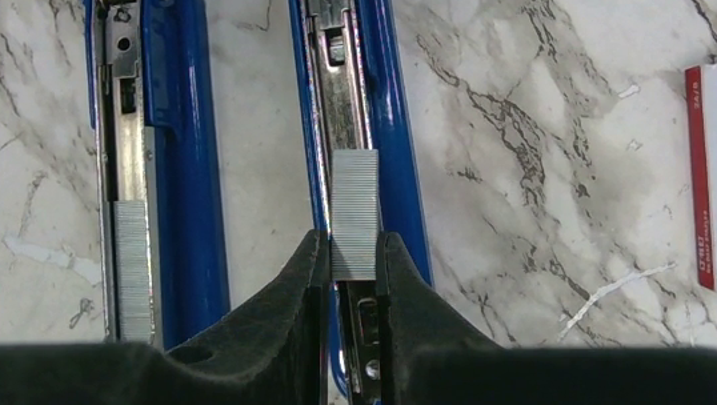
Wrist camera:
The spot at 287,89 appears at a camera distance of 193 mm.
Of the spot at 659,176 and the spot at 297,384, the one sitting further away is the spot at 659,176.
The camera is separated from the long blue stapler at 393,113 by 172 mm.
